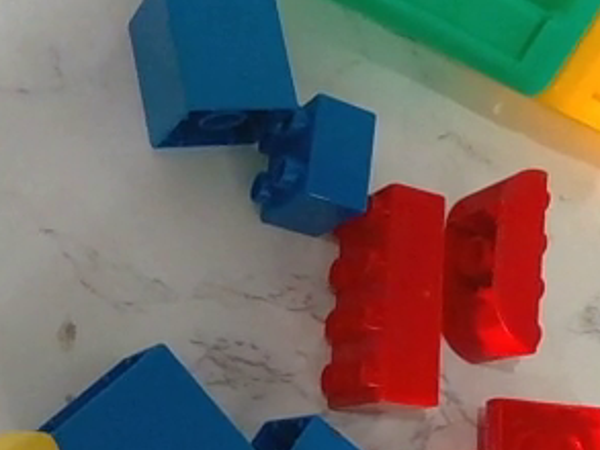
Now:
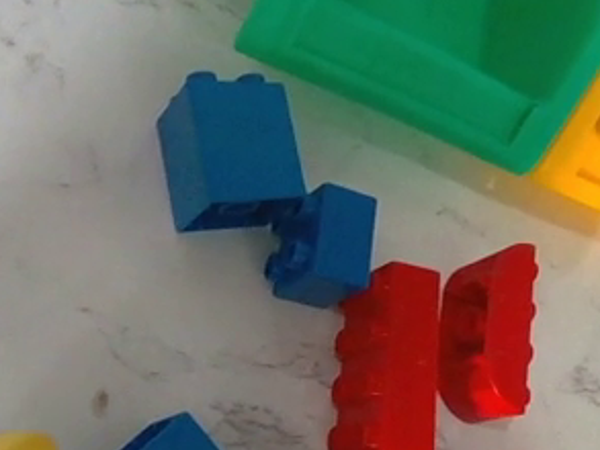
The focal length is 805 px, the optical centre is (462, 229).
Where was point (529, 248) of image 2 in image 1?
[541, 175]
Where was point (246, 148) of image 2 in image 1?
[229, 51]
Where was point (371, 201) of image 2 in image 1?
[370, 116]
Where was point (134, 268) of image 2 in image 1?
[103, 187]
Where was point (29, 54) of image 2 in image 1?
out of view
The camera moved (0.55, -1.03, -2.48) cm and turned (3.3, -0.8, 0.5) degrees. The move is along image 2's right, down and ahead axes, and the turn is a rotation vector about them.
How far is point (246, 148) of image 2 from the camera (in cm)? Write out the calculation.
Match in image 1: (229, 51)
Lens distortion: small
With the camera's turn undone = (229, 51) rotated by (-3.3, 0.8, -0.5) degrees = (242, 102)
Shift in y = 102 - 148 = -46 px
Pixels from centre = 102 - 229 = -127 px
Depth = (focal length * move down - pixels from centre * move ahead) / shift = (805 * (-1.03) - (-127) * (-2.48)) / (-46) = (-829.15 - 314.96) / (-46) = -1144.11 / (-46) = 24.9 cm
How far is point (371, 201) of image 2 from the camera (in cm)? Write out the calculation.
Match in image 1: (370, 116)
Lens distortion: small
With the camera's turn undone = (370, 116) rotated by (-3.3, 0.8, -0.5) degrees = (381, 164)
Shift in y = 164 - 201 = -37 px
Pixels from centre = 164 - 229 = -65 px
Depth = (focal length * move down - pixels from centre * move ahead) / shift = (805 * (-1.03) - (-65) * (-2.48)) / (-37) = (-829.15 - 161.2) / (-37) = -990.35 / (-37) = 26.8 cm
